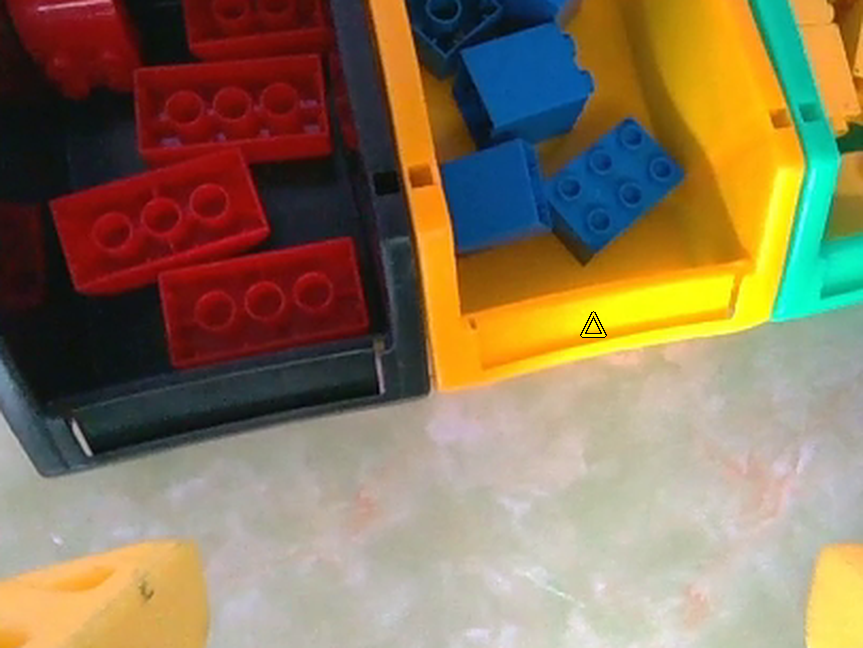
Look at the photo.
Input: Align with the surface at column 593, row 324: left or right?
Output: Right
